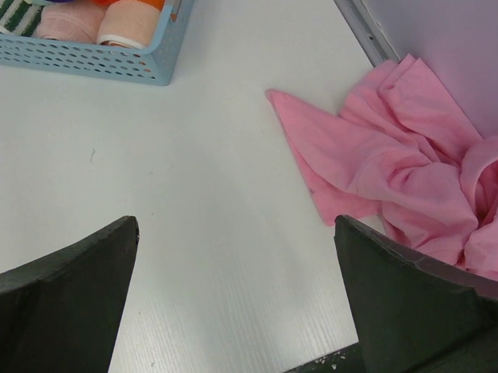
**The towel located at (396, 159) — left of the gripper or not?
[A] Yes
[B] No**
[B] No

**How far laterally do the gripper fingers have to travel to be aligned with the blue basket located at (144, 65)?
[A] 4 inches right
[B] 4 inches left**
[B] 4 inches left

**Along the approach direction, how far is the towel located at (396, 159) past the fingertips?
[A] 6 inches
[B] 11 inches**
[A] 6 inches

